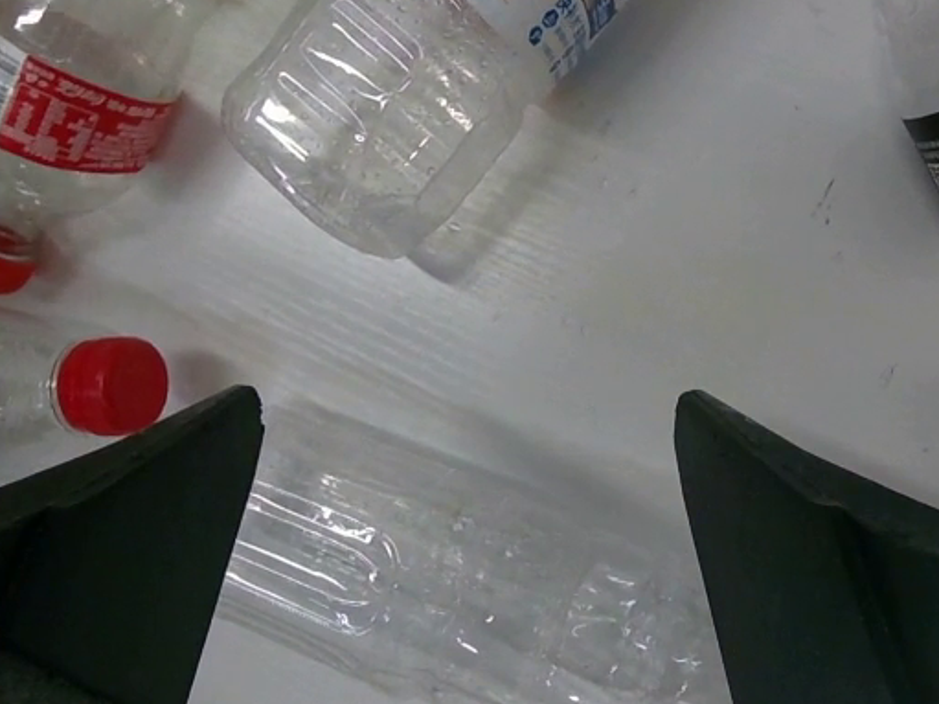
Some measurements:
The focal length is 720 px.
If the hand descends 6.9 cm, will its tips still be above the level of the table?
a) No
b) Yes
b
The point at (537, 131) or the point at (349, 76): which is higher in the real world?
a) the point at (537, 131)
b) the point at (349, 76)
b
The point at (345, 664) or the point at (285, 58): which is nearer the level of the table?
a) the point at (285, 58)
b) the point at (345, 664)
b
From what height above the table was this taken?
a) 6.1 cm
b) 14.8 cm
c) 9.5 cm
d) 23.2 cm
d
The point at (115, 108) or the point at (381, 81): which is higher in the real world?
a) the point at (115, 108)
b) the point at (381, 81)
b
